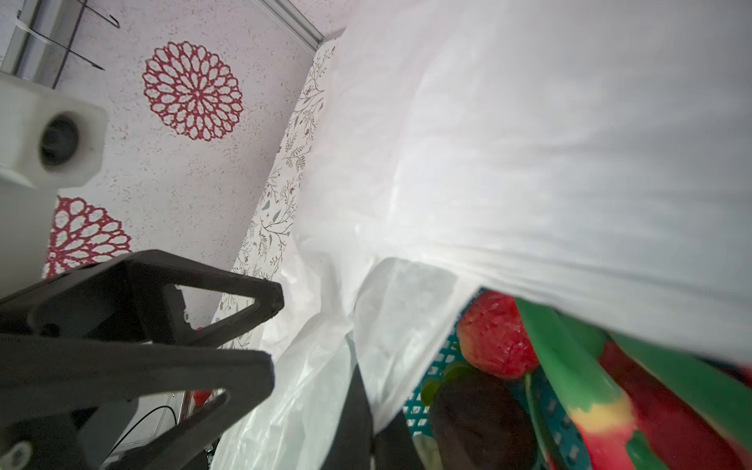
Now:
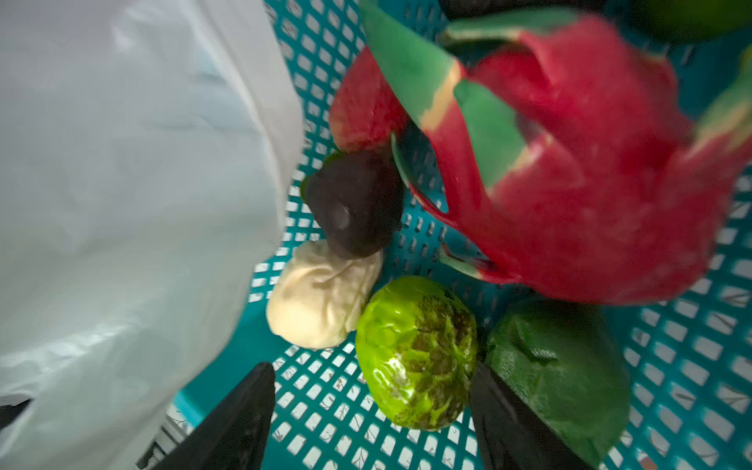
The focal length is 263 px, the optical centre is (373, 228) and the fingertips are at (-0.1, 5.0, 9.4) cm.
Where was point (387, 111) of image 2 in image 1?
[523, 353]
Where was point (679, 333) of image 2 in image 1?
out of view
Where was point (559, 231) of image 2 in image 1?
out of view
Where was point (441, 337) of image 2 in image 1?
out of view
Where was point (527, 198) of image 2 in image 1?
out of view
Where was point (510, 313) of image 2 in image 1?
out of view
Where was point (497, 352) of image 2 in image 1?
out of view
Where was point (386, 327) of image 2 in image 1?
out of view
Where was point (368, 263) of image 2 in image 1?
out of view
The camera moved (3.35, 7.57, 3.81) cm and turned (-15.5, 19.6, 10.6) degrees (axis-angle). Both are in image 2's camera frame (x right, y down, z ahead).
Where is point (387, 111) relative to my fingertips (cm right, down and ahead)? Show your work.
In image 1: (523, 353)
Lens distortion: small, but non-square pixels can throw off triangulation
Depth: about 15.8 cm
Right of the camera: about 0.8 cm
Down from the camera: about -6.6 cm
Offset = (right, down, depth) - fingertips = (0.8, -6.6, 15.8) - (-0.1, 5.0, 9.4) = (0.9, -11.6, 6.4) cm
Between the fingers? no
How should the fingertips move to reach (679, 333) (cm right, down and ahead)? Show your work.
In image 1: out of view, so can't triangulate
Depth: about 11.9 cm
Right of the camera: about 13.9 cm
Down from the camera: about 4.4 cm
Offset = (right, down, depth) - fingertips = (13.9, 4.4, 11.9) - (-0.1, 5.0, 9.4) = (14.0, -0.6, 2.5) cm
Between the fingers? no
